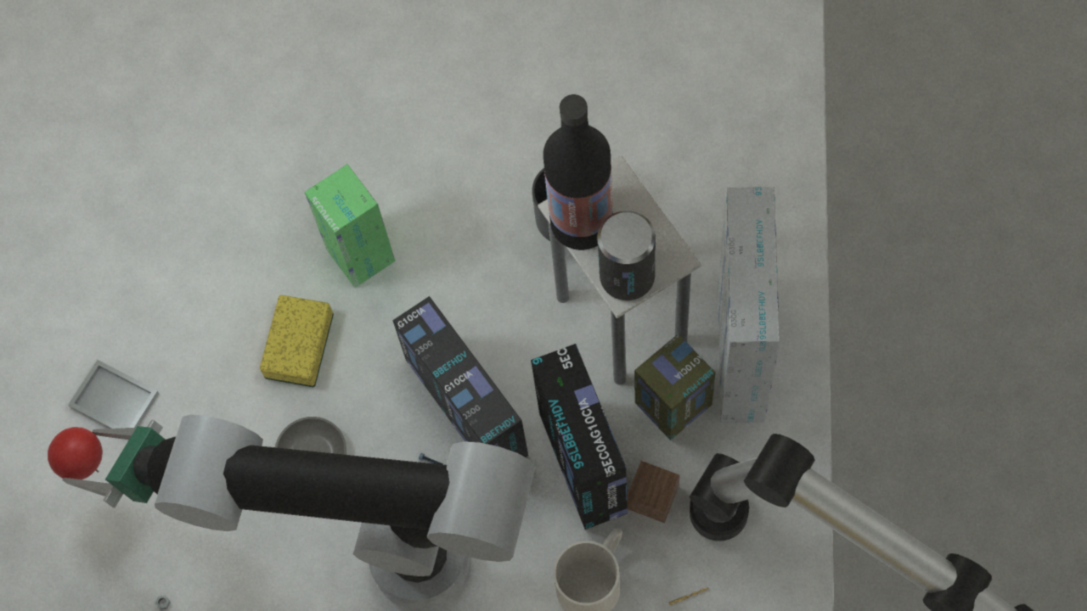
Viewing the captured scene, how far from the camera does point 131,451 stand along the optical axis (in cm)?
231.4

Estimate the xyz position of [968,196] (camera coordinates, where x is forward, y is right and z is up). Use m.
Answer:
(3.527, 0.764, 0.196)

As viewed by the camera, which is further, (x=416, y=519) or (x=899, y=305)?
(x=899, y=305)

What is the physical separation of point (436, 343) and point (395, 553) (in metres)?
0.31

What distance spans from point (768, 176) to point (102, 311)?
0.93 metres

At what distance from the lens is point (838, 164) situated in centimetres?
356.2

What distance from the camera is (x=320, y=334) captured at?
2.60 meters

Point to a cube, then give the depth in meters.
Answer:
(652, 491), 2.480 meters

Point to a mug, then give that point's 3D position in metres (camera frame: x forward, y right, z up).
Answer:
(588,574), at (2.495, 0.058, -0.343)

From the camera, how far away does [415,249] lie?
2676 millimetres

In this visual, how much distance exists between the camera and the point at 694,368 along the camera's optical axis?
2.46 metres

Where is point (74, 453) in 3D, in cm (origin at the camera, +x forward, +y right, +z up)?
(239.4, -57.2, -18.1)

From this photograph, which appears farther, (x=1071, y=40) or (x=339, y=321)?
(x=1071, y=40)

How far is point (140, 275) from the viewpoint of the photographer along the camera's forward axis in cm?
268.1

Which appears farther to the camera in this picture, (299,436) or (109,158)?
(109,158)

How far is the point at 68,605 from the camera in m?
2.52

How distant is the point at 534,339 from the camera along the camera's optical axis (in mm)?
2619

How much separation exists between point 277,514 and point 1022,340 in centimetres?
148.5

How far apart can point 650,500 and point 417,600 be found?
0.32 metres
